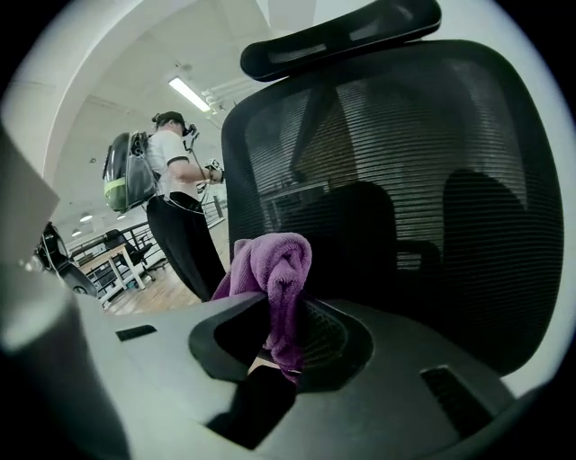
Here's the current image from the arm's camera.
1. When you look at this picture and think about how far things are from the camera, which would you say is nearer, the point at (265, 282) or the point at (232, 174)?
the point at (265, 282)
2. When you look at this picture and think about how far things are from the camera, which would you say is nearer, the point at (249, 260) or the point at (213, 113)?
the point at (249, 260)
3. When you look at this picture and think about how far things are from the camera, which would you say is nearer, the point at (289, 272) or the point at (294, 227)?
the point at (289, 272)
